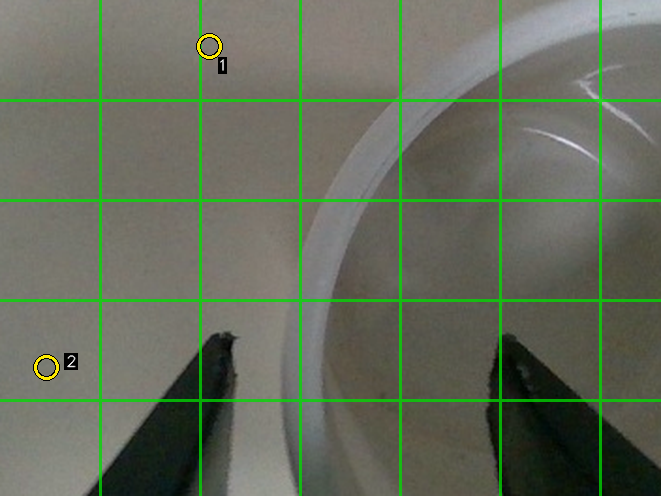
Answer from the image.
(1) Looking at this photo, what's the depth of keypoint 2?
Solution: The depth is 0.173 meters.
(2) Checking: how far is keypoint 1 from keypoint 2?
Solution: About 0.084 meters.
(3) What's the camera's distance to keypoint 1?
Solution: Keypoint 1 sits about 0.171 meters away.
